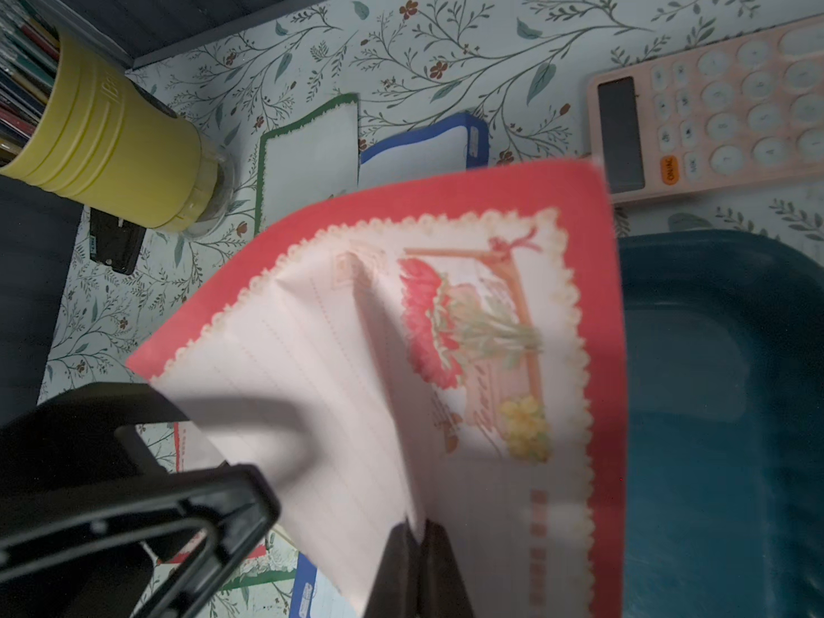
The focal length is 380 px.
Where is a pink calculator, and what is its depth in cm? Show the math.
Pixel: (740, 105)
Edges: (722, 41), (754, 184)
Span in pixels = sqrt((754 - 722)^2 + (184 - 41)^2) = 147 px
True span ≈ 8.6 cm
Depth = focal length * true span / span in pixels = 380 * 8.6 / 147 = 22.2 cm
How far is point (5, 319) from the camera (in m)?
0.485
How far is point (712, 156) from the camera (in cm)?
21.7
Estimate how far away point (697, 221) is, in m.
0.229
